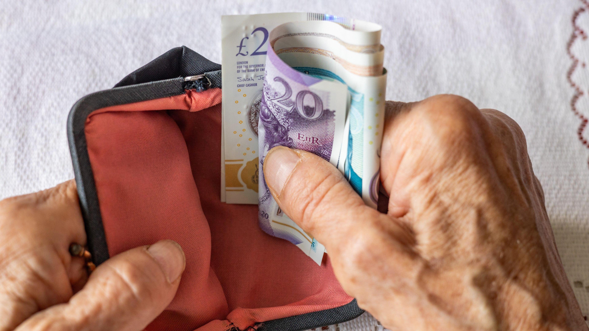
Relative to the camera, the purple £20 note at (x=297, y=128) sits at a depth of 21 cm.
